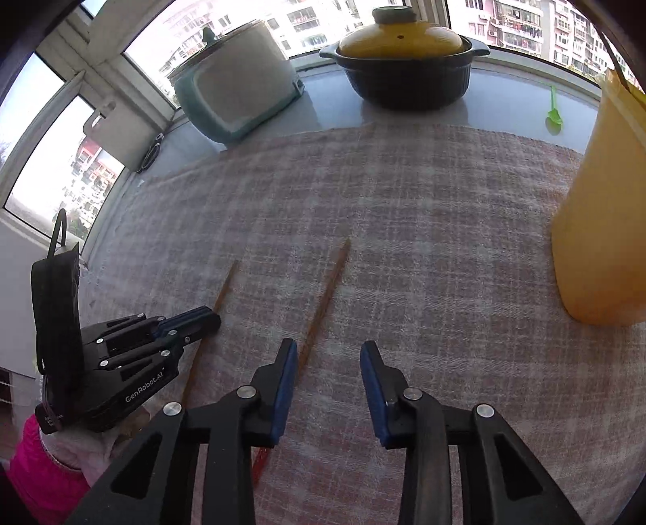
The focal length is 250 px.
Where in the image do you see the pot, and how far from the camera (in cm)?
(408,76), 16.7 cm

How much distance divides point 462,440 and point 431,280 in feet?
0.37

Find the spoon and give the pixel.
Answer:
(553, 115)

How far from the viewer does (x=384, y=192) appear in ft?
0.63

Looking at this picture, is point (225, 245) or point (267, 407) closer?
point (267, 407)

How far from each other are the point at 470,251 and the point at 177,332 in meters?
0.23

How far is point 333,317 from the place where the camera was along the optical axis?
173 millimetres

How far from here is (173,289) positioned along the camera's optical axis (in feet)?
0.80

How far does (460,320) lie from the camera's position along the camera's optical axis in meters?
0.14

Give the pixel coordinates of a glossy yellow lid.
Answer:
(399, 38)

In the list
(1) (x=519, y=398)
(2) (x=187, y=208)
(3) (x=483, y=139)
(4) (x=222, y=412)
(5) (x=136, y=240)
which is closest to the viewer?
(4) (x=222, y=412)

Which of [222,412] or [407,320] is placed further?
[407,320]

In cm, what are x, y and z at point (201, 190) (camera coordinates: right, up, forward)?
(-16.7, 12.3, 29.0)

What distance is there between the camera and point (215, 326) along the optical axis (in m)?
0.20

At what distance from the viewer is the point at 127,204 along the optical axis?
41.4 centimetres

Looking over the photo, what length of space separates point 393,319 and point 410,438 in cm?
10.1

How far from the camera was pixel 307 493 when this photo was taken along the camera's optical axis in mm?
133

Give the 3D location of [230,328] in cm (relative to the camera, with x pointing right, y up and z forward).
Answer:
(-8.1, -4.1, 20.0)

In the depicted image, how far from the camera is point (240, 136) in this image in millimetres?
294

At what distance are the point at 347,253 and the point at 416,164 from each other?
0.10m
